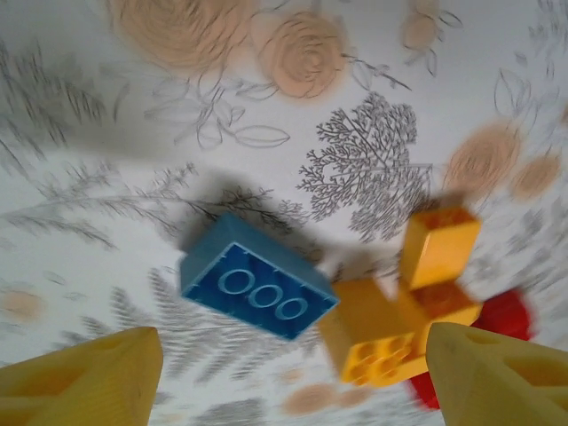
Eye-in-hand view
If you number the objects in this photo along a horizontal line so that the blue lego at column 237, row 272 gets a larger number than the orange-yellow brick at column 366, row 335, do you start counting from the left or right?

right

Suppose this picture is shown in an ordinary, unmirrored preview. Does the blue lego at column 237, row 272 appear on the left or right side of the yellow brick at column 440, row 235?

left

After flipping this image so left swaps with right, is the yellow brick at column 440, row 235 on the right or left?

left

